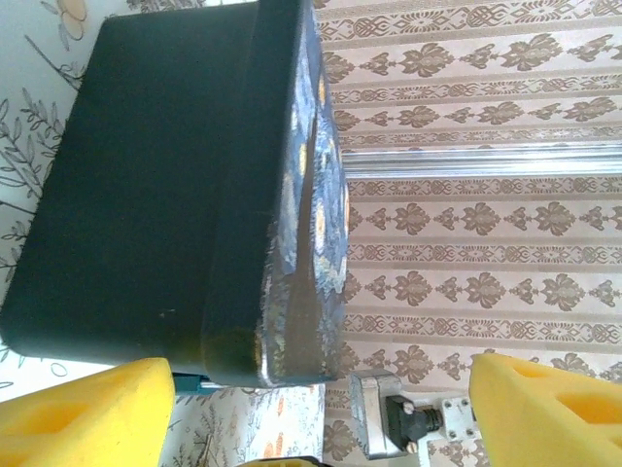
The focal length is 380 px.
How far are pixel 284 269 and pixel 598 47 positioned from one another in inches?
23.12

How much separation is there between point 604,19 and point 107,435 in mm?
604

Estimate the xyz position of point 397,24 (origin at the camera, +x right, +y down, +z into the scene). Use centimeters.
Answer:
(10.2, -25.8, 46.4)

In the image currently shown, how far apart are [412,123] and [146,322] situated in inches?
25.88

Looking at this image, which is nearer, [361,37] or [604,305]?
[361,37]

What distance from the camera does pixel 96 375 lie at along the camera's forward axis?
0.081 meters

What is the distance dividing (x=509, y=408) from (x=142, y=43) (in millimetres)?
152

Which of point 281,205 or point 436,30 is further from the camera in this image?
point 436,30

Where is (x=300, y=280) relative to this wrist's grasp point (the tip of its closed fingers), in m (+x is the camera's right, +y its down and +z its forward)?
(-0.006, -0.019, 0.028)

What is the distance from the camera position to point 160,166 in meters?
0.111

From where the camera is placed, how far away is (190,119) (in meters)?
0.115

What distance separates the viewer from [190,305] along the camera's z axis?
0.094 m

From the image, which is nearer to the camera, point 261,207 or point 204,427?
point 261,207

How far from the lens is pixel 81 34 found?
126 mm

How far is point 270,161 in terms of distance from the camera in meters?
0.100

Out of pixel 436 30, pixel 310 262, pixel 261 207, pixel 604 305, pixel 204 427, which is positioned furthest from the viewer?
pixel 604 305

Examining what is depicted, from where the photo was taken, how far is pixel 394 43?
0.493 metres

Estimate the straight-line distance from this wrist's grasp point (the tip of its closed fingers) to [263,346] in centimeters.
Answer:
1.8

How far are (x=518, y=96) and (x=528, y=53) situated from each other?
0.099m

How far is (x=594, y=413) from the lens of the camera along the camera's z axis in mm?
71

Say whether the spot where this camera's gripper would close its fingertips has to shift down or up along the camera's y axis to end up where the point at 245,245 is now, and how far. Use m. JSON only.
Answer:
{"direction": "up", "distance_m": 0.032}

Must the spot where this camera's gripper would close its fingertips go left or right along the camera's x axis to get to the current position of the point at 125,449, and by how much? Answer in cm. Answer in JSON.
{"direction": "left", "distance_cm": 3.8}

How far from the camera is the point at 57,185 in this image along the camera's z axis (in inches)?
4.43

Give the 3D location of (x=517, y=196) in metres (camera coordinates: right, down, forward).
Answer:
(0.406, -0.076, 0.751)

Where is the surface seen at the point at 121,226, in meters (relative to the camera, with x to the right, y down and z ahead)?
(-0.054, -0.002, 0.105)

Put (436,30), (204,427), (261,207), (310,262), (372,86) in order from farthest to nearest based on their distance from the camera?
1. (372,86)
2. (436,30)
3. (204,427)
4. (310,262)
5. (261,207)

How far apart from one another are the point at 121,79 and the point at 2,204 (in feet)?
0.177
